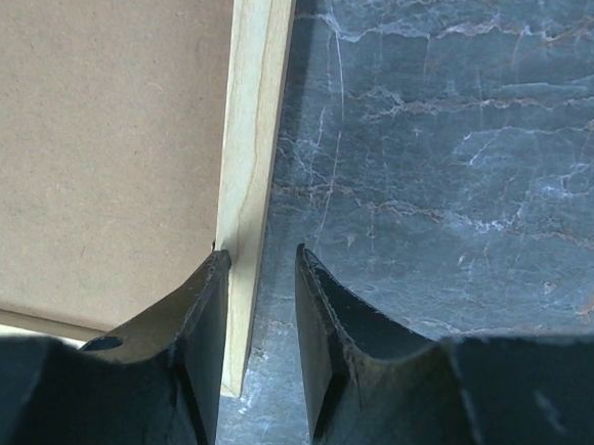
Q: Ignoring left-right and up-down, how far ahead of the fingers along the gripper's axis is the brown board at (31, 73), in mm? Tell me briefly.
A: Around 42 mm forward.
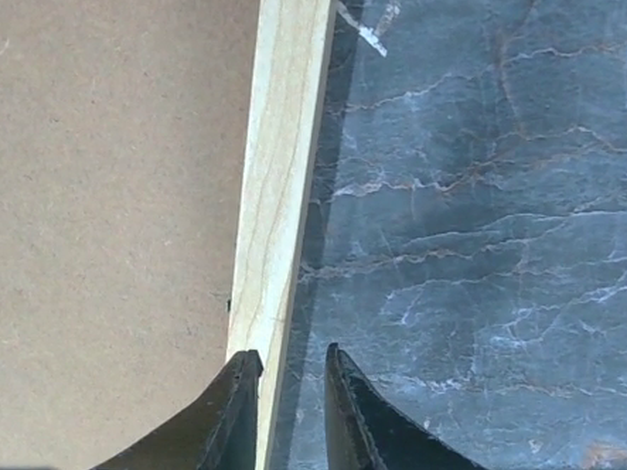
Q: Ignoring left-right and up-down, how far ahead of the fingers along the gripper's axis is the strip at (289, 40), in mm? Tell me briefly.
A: Around 52 mm forward.
